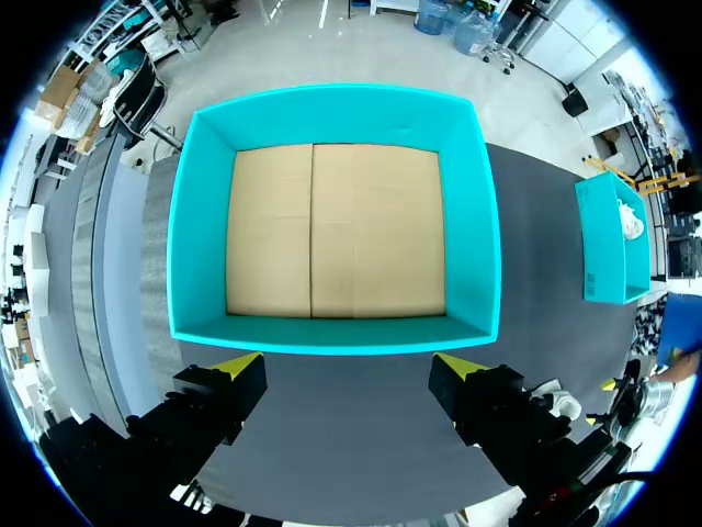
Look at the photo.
The camera sees pixel <248, 100> at a depth of 8.5 inches.
From where the picture was taken, pixel <331, 458> is about 13.6 inches away.
Between pixel <318, 440> and pixel <248, 100>, the distance is 21.8 inches.
